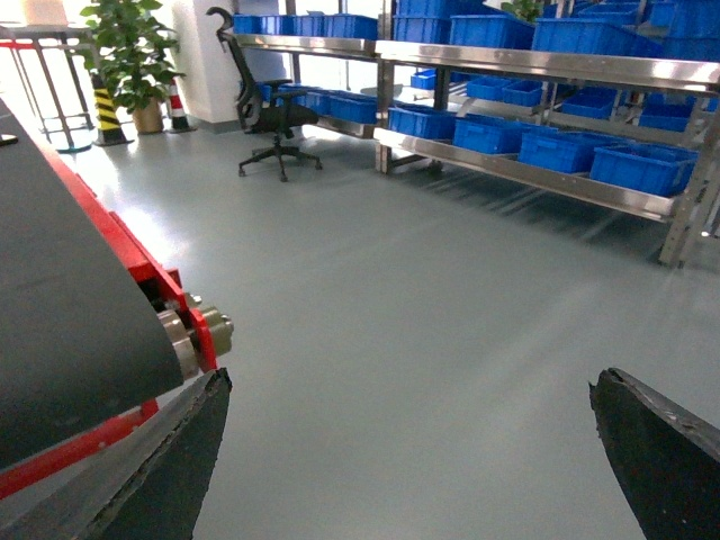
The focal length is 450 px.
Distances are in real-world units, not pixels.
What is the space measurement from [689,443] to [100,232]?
757mm

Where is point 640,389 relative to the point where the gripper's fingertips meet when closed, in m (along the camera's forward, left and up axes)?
(-0.003, -0.050, -0.001)

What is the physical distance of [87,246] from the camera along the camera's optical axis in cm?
63.2

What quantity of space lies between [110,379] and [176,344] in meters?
0.069

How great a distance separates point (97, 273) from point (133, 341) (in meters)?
0.155

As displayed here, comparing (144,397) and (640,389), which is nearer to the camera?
(640,389)

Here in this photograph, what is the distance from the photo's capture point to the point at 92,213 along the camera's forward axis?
737 millimetres

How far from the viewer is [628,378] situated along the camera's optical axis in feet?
0.337

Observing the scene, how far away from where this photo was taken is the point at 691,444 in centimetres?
7.6

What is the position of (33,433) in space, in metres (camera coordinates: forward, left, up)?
(0.409, 0.303, -0.139)

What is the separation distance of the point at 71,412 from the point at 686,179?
2530 millimetres

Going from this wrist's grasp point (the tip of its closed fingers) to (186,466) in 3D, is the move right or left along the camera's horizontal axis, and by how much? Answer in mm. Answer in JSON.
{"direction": "left", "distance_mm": 41}

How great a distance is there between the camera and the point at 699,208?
203.9 centimetres

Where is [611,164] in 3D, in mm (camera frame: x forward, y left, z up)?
(2120, -1149, 545)

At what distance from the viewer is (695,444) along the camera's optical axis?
0.249 ft

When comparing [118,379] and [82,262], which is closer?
[118,379]

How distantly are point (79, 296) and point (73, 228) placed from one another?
8.57 inches

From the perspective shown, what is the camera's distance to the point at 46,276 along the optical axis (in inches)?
22.15

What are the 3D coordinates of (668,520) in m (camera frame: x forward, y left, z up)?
(0.080, -0.053, -0.043)

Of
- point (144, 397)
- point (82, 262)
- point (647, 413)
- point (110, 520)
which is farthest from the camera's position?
point (82, 262)

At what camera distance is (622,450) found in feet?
0.297

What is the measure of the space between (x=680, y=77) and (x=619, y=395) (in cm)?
225.0

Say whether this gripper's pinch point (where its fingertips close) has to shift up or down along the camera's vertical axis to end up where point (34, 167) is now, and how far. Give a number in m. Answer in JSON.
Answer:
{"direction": "up", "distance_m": 0.260}

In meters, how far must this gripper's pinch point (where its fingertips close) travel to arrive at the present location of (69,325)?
0.495

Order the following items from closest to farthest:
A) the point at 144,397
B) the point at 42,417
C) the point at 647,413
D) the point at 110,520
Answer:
the point at 110,520 → the point at 647,413 → the point at 42,417 → the point at 144,397

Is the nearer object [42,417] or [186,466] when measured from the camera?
[186,466]

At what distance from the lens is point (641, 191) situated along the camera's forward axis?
205.3 centimetres
